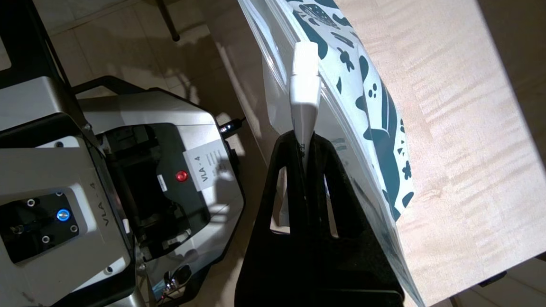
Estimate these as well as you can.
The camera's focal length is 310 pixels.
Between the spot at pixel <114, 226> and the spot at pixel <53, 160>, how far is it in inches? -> 5.0
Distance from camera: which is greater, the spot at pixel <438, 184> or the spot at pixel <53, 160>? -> spot at pixel <53, 160>
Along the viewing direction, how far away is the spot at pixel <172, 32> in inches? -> 37.8
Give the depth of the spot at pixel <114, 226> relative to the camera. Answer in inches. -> 16.7
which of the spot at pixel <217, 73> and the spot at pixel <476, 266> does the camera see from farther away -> spot at pixel <217, 73>
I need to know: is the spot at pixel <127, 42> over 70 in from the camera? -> No.
